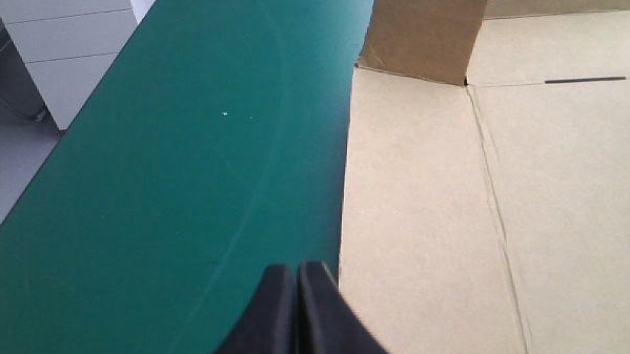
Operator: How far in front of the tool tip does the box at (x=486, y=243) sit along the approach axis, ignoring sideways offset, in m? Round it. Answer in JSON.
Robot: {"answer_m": 0.19}
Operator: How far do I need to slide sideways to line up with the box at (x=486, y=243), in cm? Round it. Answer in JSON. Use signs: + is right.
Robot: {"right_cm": 12}
